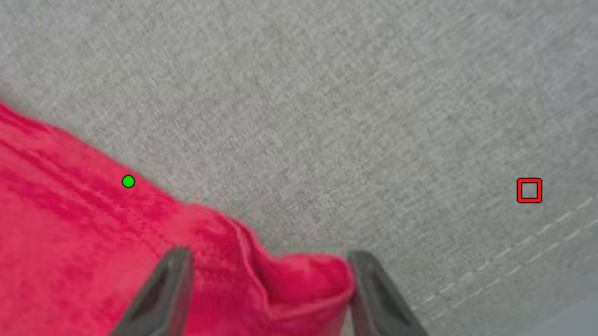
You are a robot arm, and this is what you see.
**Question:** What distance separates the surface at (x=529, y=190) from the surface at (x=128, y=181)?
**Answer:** 140 mm.

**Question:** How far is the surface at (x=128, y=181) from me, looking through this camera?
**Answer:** 155 mm.

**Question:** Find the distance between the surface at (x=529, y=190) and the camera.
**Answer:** 160 mm.

